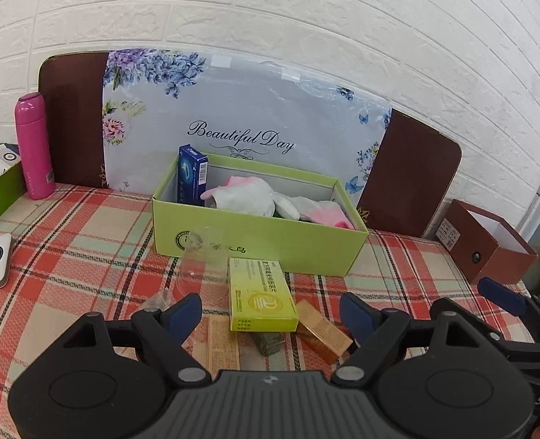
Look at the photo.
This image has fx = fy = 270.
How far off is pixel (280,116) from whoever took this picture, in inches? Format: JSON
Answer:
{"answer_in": 16.0}
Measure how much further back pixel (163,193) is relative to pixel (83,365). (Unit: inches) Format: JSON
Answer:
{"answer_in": 10.8}
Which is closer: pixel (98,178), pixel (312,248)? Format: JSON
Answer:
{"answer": "pixel (312,248)"}
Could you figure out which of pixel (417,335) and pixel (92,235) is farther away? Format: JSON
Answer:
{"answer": "pixel (92,235)"}
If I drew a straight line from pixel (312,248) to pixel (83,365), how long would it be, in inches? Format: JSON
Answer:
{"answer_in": 12.5}
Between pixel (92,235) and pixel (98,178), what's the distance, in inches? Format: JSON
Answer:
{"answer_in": 6.2}
